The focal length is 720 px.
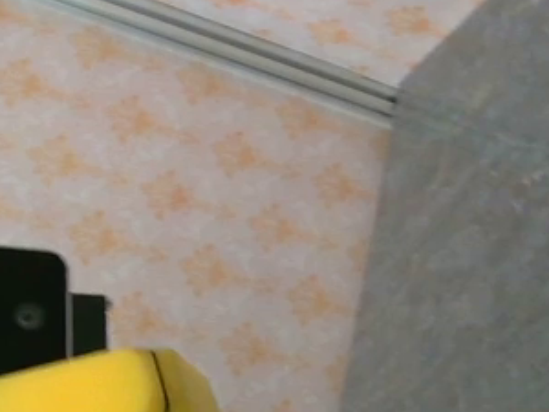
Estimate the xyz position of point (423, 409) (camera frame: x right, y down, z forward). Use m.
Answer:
(0.114, 0.156, 0.538)

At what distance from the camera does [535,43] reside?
21.42 inches

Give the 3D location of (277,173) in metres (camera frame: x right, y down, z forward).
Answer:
(0.004, -0.038, 0.837)

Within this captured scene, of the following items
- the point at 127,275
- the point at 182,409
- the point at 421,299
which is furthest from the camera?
the point at 127,275

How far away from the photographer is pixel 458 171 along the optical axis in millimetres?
603

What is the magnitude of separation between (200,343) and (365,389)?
19.5cm

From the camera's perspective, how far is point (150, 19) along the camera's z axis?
32.26 inches

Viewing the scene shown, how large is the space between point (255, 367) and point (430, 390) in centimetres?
27.6

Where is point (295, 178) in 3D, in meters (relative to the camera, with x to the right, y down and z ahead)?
(0.025, -0.031, 0.841)

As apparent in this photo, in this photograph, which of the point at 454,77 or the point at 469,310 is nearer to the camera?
the point at 469,310

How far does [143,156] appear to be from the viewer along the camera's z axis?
0.80m

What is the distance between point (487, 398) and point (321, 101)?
19.44 inches

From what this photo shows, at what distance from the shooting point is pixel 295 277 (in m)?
0.81

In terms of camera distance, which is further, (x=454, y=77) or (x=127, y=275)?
(x=127, y=275)

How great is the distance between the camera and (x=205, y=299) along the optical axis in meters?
0.78

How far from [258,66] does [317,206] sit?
176mm

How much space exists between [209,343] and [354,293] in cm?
17.8

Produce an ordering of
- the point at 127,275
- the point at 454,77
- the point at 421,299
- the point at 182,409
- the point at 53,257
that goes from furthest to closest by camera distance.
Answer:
the point at 127,275 → the point at 454,77 → the point at 421,299 → the point at 53,257 → the point at 182,409

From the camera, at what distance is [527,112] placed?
52.3cm

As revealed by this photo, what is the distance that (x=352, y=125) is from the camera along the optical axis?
2.885ft

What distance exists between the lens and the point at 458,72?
67.0cm

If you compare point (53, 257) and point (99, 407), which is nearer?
point (99, 407)

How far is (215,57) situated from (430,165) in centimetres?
30.9
